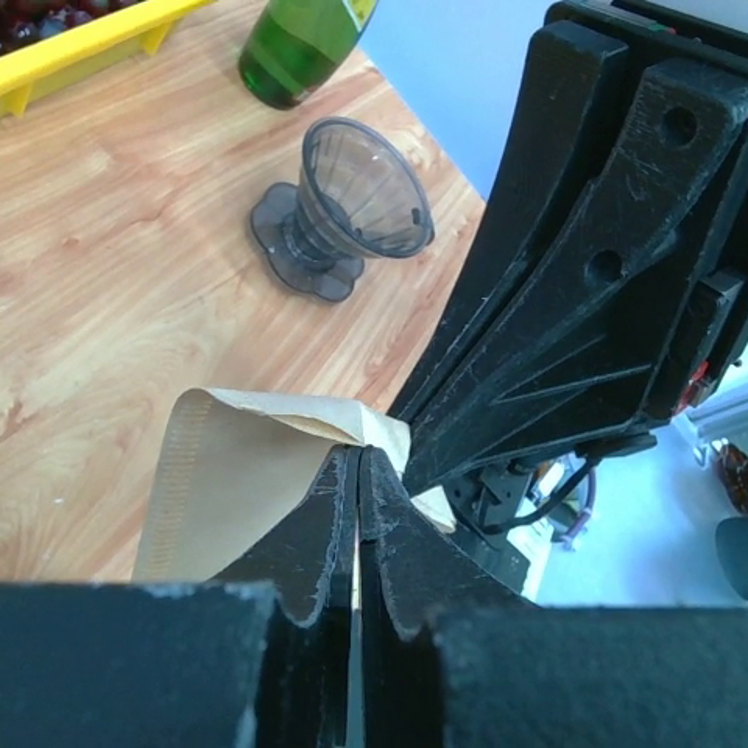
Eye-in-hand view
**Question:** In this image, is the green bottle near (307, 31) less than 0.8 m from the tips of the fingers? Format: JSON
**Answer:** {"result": true}

